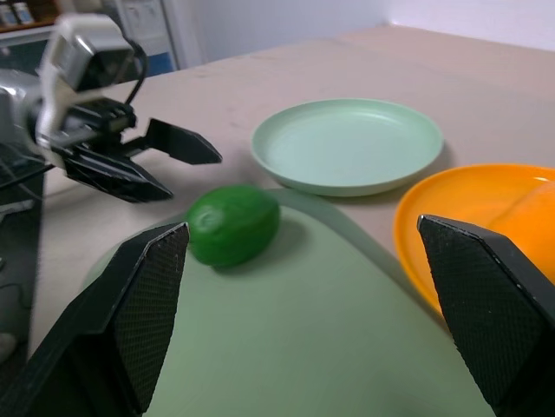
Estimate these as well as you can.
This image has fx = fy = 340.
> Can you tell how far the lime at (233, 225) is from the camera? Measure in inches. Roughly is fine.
about 9 in
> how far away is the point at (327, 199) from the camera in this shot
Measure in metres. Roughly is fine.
about 0.30 m
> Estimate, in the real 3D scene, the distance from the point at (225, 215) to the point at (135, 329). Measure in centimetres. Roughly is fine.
about 16 cm
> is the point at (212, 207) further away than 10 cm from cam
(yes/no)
yes
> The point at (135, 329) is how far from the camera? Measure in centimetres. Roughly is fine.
about 7 cm
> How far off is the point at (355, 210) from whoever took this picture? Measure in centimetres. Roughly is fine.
about 29 cm
